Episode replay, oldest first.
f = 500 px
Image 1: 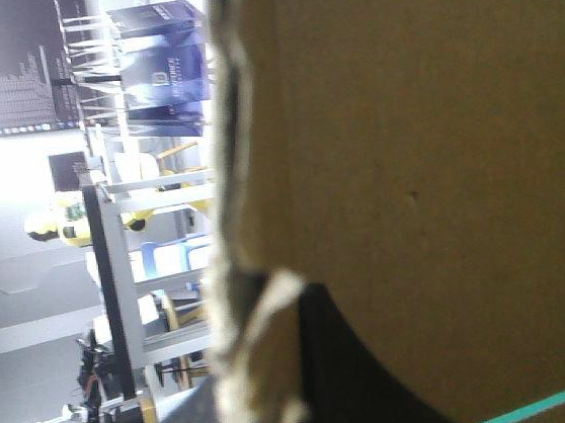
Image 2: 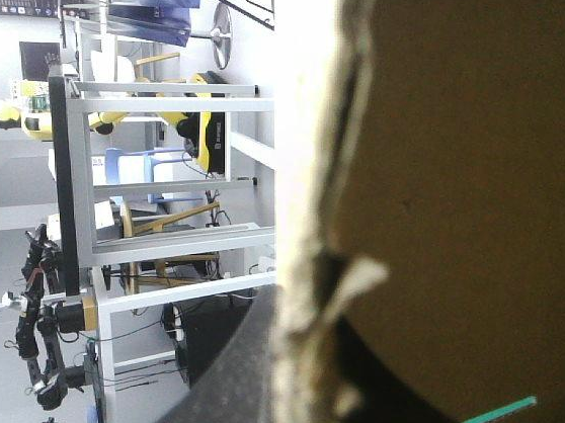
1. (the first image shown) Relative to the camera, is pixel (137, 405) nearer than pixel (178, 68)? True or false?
true
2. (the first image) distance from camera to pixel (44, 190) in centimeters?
about 350 centimeters
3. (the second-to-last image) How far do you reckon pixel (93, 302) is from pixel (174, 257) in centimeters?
about 104 centimeters
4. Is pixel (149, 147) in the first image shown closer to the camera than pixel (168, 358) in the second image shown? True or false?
false
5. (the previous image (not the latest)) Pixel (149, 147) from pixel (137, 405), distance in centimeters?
about 192 centimeters
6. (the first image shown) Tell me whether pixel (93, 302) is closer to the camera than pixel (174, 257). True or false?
false
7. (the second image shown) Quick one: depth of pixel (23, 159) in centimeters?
about 362 centimeters
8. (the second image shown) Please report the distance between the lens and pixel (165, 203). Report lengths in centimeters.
about 317 centimeters
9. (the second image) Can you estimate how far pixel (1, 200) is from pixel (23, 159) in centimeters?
about 35 centimeters
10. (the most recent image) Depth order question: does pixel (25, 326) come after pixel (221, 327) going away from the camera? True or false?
false
